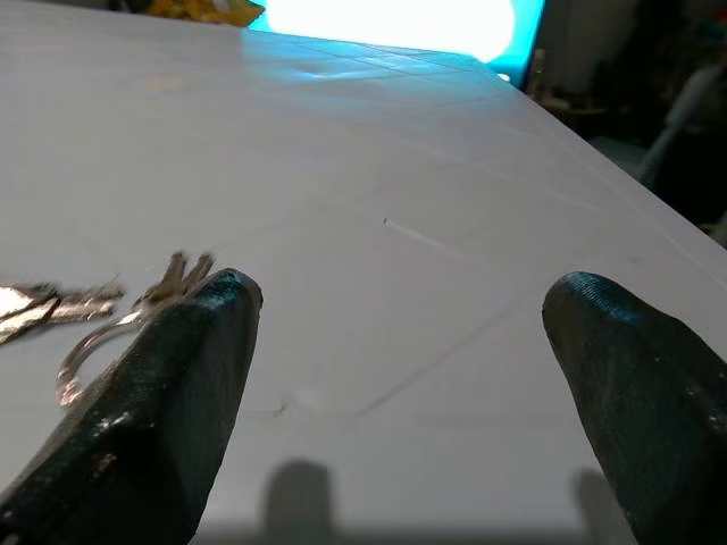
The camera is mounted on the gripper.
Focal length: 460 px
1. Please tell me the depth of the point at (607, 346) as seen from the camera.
0.080 m
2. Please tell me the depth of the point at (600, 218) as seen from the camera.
0.304 m
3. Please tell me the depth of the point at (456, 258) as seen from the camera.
0.239 m
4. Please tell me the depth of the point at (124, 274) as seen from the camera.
0.199 m
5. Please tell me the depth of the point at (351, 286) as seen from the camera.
0.208 m
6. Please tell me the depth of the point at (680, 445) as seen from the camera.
0.063 m
